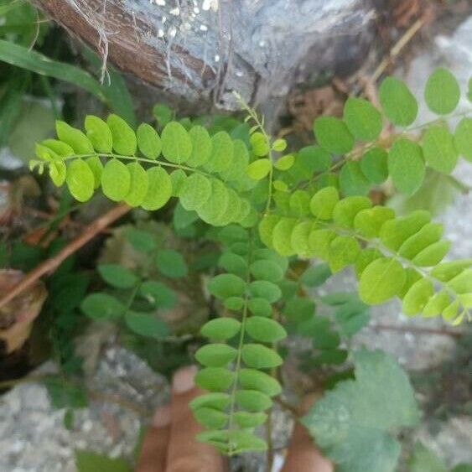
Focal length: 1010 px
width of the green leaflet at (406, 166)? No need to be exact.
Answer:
Best guess: 12 mm.
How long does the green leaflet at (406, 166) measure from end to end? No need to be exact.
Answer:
I make the green leaflet at (406, 166) about 19 mm.
